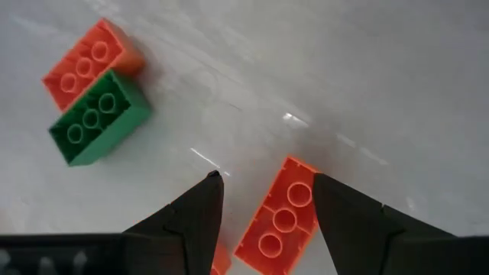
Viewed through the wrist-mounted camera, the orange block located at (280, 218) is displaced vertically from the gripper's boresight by 1.1in down.
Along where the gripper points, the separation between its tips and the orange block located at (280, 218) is 0.4in.
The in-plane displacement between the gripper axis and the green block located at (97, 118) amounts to 4.4in left and 0.5in up.
